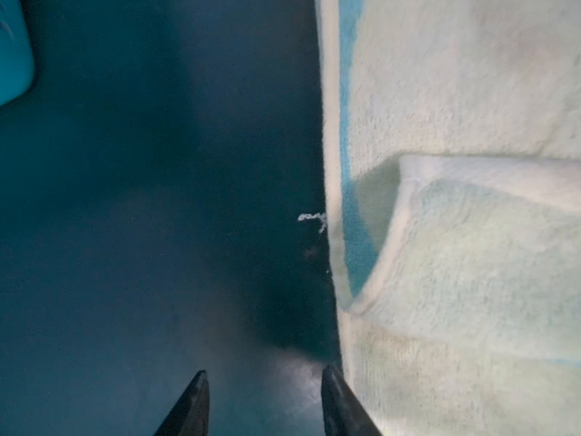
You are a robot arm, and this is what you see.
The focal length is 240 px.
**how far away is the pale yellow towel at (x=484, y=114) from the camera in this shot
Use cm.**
The depth is 9.9 cm.

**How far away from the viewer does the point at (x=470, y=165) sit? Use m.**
Maybe 0.100 m.

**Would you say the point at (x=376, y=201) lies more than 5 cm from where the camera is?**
yes

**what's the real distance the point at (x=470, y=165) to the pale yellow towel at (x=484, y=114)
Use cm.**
They're about 1.7 cm apart.

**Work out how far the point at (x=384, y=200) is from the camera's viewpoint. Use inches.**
Approximately 4.2 in.

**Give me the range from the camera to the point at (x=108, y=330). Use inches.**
It's roughly 5.1 in from the lens.

